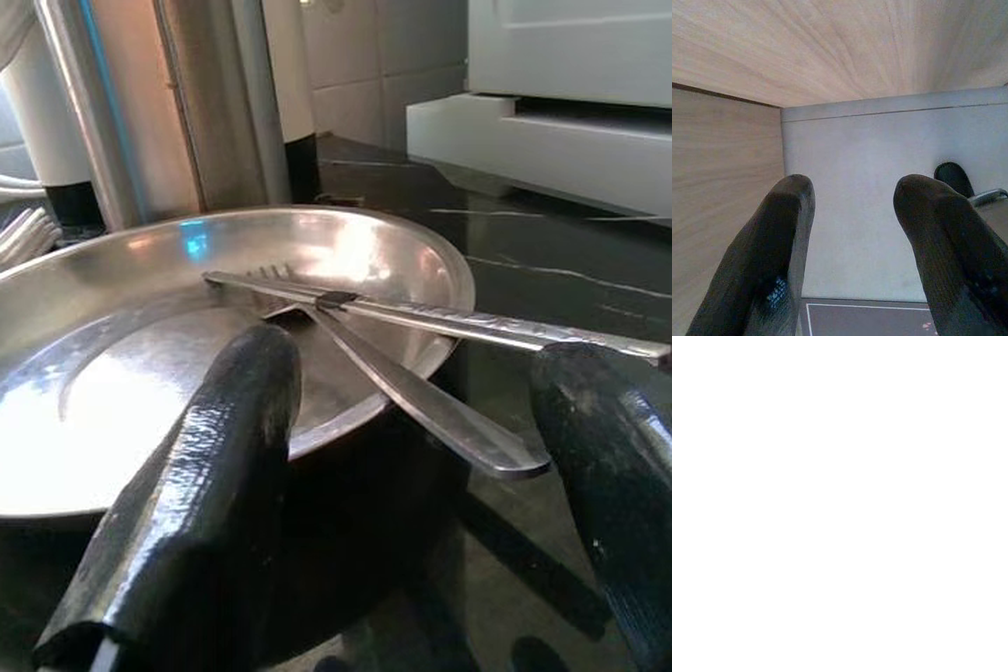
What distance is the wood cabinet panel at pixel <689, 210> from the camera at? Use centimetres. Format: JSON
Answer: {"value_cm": 42.1}
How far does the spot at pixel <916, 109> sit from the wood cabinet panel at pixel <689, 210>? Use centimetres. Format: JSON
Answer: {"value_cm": 49.7}
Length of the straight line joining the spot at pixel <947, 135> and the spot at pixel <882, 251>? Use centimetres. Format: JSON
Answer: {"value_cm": 32.1}
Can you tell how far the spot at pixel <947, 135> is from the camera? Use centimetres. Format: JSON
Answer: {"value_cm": 63.7}
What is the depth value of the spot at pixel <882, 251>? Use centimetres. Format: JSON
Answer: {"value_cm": 71.2}
